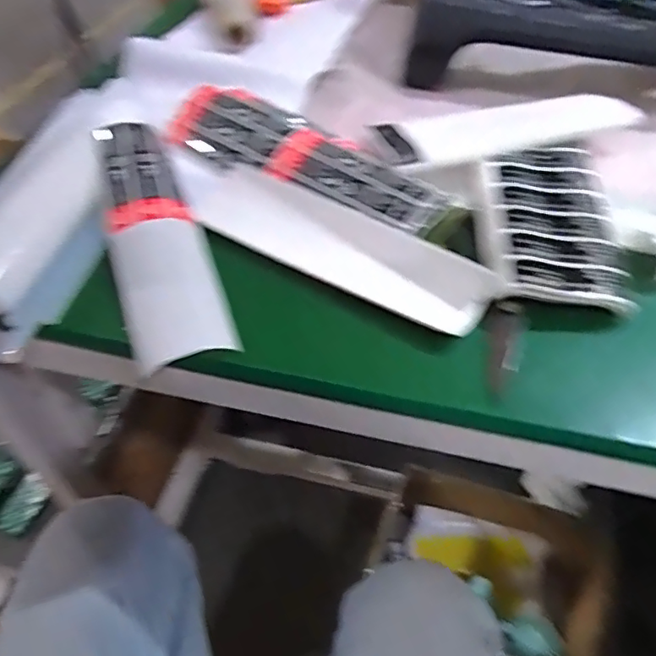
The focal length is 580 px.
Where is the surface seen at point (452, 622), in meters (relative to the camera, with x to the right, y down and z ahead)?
(0.102, 0.241, 0.478)

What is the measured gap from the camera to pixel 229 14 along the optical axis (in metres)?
0.716

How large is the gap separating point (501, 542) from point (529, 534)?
0.050m

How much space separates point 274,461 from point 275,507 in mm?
96

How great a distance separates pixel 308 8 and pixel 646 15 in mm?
413

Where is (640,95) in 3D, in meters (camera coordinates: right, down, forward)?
(0.316, -0.235, 0.590)

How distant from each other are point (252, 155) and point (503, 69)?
11.02 inches

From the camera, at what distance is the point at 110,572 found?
19.14 inches

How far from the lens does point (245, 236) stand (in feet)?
1.698

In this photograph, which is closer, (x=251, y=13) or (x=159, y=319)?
(x=159, y=319)

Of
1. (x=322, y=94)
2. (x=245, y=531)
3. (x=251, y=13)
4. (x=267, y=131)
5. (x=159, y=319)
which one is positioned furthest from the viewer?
(x=245, y=531)

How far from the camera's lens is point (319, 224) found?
48.1 cm

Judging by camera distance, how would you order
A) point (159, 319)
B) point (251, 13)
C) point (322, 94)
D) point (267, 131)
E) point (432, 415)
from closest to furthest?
point (432, 415), point (159, 319), point (267, 131), point (322, 94), point (251, 13)

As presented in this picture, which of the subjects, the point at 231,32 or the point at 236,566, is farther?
the point at 236,566

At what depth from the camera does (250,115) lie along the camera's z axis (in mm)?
529

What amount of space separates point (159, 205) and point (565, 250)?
30.5 cm

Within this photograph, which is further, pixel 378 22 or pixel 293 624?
pixel 293 624

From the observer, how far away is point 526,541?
39.68 inches

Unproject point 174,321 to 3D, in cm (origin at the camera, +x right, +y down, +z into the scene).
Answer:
(-11.9, -0.5, 45.1)

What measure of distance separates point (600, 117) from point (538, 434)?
0.326 meters

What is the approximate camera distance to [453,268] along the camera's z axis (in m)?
0.411

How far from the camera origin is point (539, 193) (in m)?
0.468

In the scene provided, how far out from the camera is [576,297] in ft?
1.334
